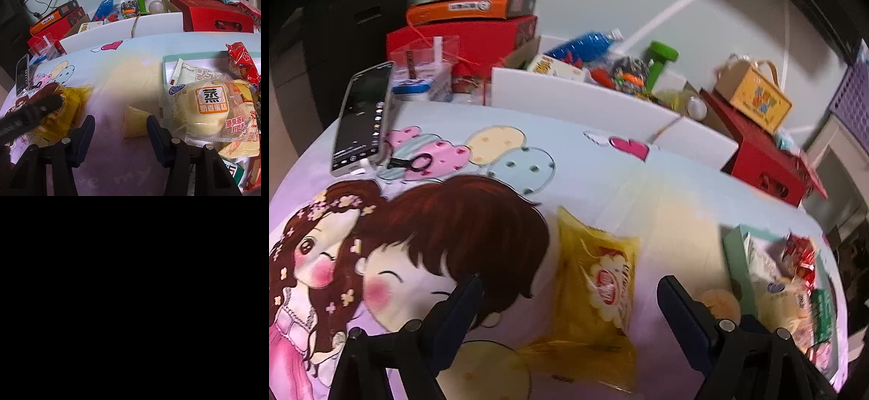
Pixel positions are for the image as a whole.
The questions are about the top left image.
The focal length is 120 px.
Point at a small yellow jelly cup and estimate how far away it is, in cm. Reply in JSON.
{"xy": [134, 122], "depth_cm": 11.9}
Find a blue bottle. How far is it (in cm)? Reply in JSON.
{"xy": [104, 7], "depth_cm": 46.8}
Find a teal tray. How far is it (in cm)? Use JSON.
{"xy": [195, 58], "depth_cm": 16.4}
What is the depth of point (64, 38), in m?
0.39
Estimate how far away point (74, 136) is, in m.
0.08
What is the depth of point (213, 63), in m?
0.16
